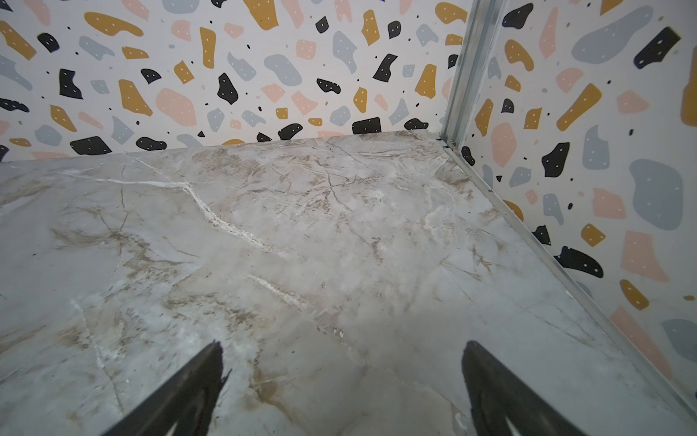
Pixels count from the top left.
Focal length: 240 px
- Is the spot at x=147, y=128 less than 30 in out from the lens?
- Yes
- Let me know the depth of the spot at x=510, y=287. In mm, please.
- 229 mm
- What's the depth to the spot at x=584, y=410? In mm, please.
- 163 mm
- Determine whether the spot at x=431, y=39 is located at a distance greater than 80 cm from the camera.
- No
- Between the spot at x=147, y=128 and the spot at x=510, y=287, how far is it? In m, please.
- 0.578 m
